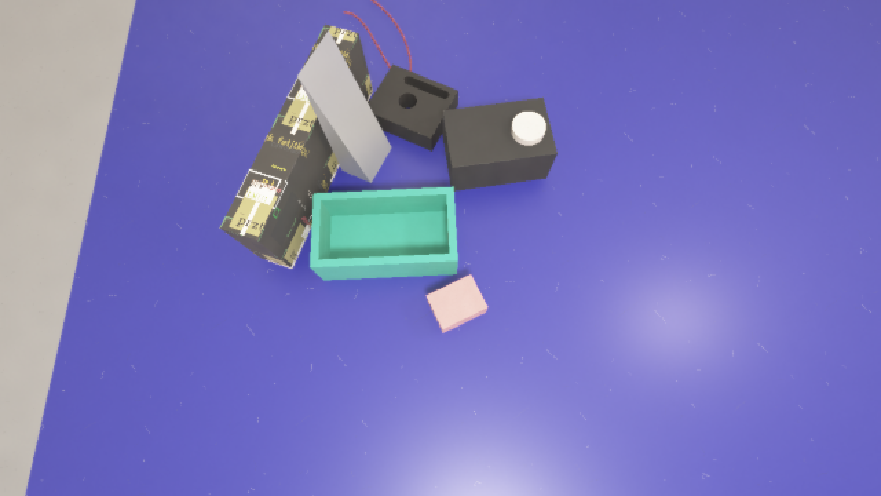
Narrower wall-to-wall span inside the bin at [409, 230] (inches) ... 2.5 inches
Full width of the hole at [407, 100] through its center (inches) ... 0.9 inches
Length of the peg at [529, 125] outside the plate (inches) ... 0.4 inches
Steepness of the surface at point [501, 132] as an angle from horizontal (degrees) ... 0 deg
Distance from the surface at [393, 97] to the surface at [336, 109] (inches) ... 4.5 inches
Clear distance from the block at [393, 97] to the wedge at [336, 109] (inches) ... 0.6 inches
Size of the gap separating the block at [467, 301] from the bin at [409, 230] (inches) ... 0.5 inches
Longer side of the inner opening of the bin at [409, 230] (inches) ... 5.1 inches
